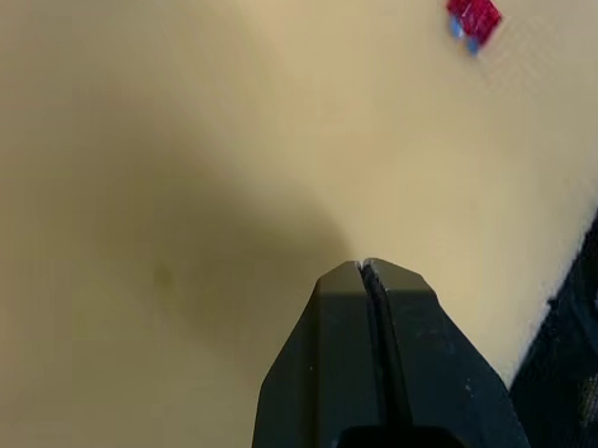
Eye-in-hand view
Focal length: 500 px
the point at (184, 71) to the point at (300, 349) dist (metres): 0.06
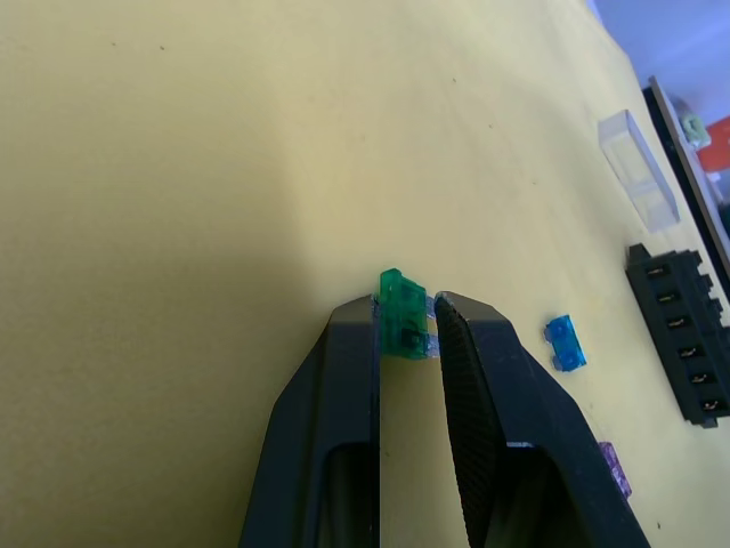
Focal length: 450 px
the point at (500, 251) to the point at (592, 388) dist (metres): 0.07
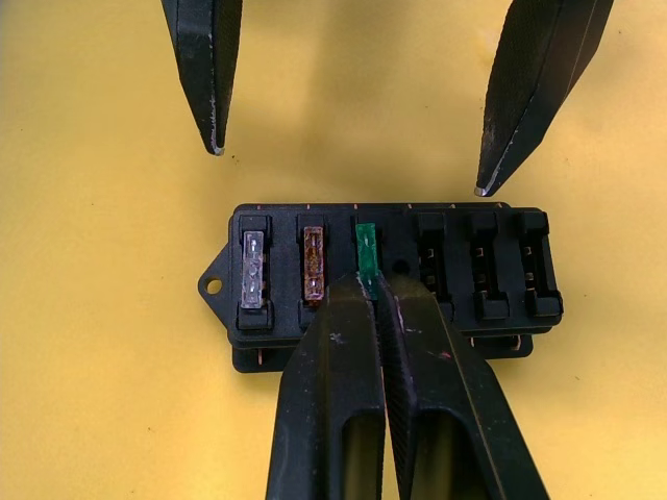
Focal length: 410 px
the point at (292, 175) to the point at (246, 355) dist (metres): 0.06
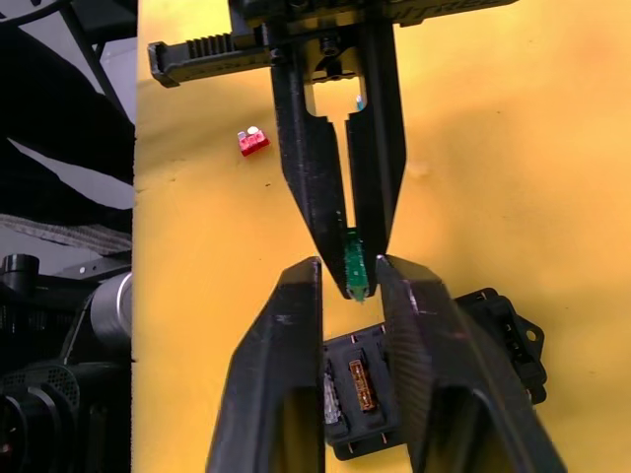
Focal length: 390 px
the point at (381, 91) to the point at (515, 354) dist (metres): 0.11
